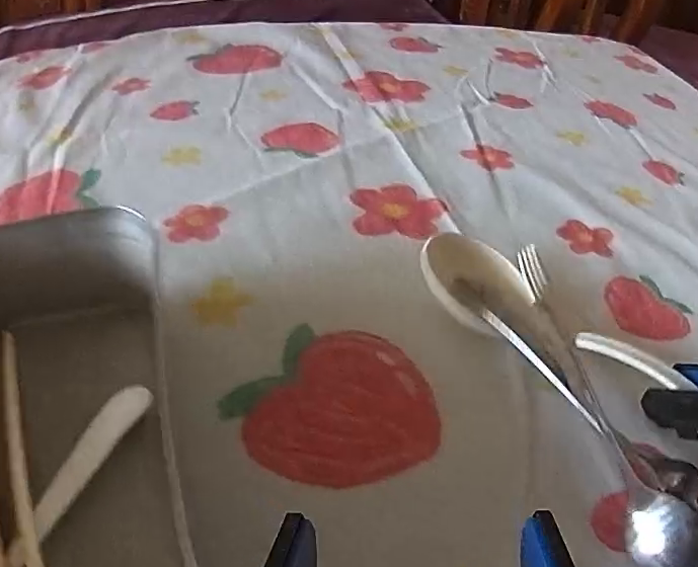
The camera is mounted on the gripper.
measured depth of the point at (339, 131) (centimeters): 41.5
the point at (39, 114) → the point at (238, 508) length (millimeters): 374
